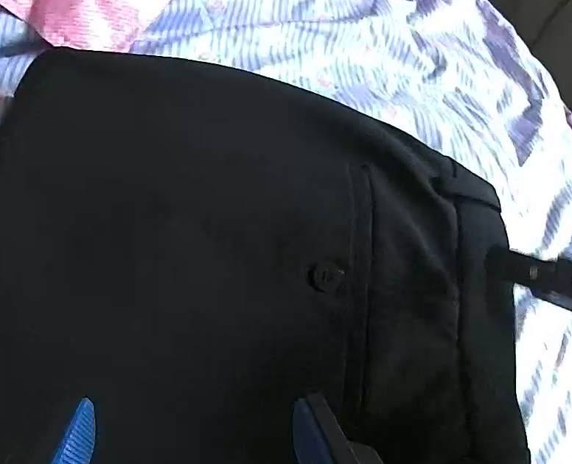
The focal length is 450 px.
> What depth would a depth sensor at the camera report for the spot at (264, 160)? In inches, please.
9 inches
> Is the spot at (412, 190) farther from the camera than the spot at (219, 240), or is it the other way around?
The spot at (412, 190)
> Out of the spot at (102, 53) and the spot at (533, 29), which is closer in?
The spot at (102, 53)
